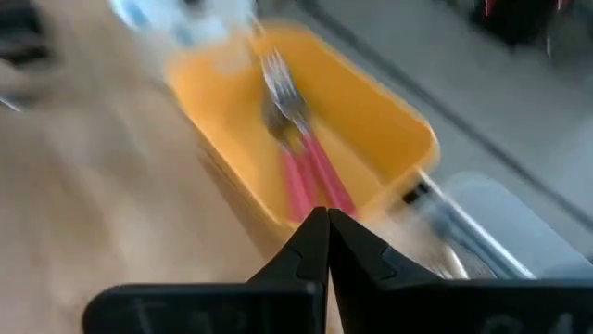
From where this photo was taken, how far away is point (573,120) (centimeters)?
183.8 cm
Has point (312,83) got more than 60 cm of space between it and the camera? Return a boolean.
false
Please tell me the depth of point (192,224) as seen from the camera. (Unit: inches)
9.9 in
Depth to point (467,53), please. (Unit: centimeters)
215.8 cm
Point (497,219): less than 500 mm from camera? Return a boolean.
true
